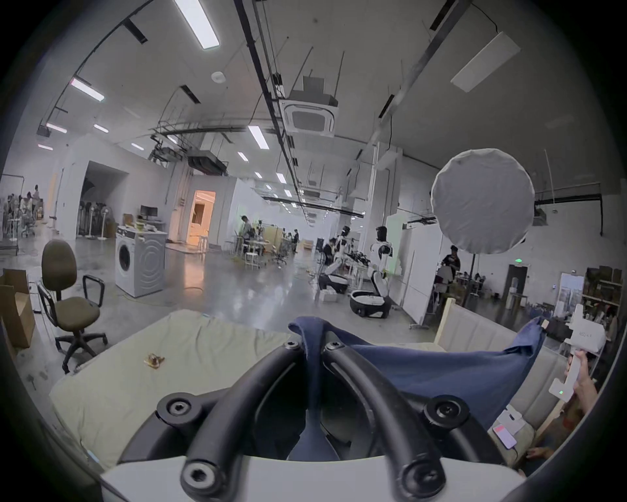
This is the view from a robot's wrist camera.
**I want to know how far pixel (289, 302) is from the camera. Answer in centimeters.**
317.4

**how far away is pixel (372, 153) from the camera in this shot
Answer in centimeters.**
627.1

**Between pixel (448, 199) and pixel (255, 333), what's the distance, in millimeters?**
1583

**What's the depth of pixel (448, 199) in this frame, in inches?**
42.1

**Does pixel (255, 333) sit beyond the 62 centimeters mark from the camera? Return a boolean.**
true

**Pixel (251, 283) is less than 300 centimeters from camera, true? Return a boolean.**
false

